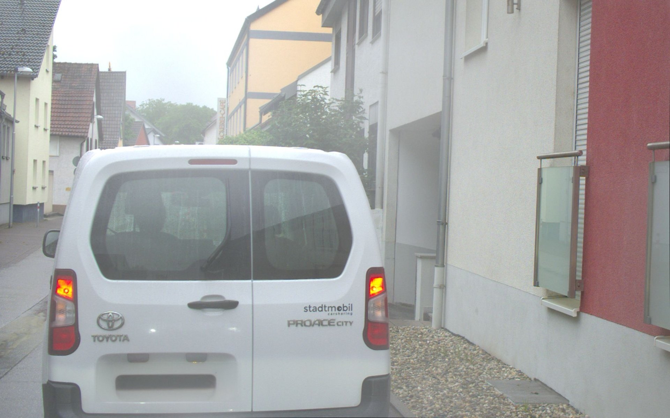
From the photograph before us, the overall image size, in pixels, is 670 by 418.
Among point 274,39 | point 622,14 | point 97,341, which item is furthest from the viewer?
point 274,39

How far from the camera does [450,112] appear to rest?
14.6 metres

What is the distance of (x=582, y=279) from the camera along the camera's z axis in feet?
30.3

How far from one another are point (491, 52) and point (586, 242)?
4015 mm

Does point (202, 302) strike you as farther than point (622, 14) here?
No

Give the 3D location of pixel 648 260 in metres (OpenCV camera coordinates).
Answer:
(1.94, 0.34, 7.36)

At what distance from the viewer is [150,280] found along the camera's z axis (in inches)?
226

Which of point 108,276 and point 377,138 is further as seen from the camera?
point 377,138

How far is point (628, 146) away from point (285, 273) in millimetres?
2939

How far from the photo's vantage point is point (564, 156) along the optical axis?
9396mm

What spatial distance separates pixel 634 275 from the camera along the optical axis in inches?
299

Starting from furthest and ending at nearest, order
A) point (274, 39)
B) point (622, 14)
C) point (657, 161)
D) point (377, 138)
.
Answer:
1. point (274, 39)
2. point (377, 138)
3. point (622, 14)
4. point (657, 161)

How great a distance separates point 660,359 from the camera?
7023 millimetres

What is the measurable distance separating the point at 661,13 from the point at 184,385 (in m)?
3.67

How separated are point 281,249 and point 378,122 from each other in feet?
55.8

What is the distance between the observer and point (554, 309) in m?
9.27

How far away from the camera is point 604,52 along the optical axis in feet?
27.5

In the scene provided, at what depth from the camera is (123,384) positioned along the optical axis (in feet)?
18.7

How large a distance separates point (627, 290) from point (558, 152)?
211 centimetres

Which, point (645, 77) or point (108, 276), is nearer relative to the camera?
point (108, 276)

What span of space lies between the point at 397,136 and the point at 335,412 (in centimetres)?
1404

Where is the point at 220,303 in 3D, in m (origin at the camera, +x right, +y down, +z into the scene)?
(-0.54, 0.47, 5.76)

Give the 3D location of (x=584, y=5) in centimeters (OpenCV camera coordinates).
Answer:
(197, -155, 934)
